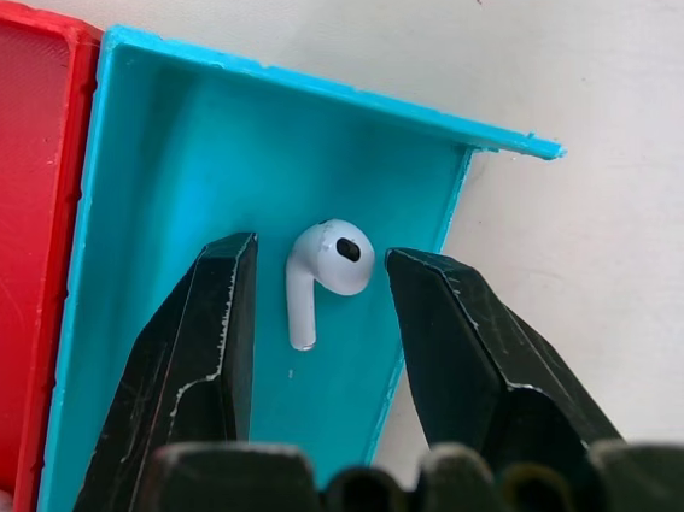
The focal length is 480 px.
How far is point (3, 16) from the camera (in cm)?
8.0
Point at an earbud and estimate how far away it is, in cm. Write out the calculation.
Pixel: (320, 272)
Edge pixels: (287, 312), (359, 230)
Apparent size = √((359 - 287)² + (312 - 230)²) = 109 px
Real size ≈ 2.4 cm
Distance = focal length · real size / apparent size = 480 · 2.4 / 109 = 10.6 cm
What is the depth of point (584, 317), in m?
0.123
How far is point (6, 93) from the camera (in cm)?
9.4
